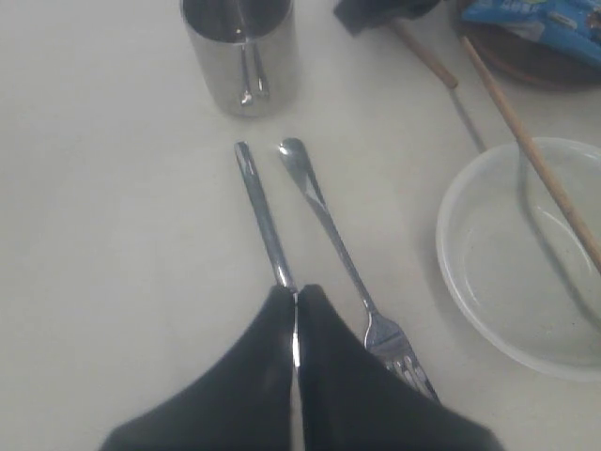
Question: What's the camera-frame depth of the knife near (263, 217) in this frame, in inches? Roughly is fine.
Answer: ~12 in

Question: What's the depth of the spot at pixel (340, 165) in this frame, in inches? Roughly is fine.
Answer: ~13 in

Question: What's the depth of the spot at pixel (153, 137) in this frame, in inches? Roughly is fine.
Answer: ~13 in

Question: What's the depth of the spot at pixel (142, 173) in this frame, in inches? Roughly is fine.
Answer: ~13 in

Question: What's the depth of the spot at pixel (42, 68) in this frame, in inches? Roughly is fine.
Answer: ~15 in

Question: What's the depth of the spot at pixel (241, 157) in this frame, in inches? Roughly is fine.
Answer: ~13 in

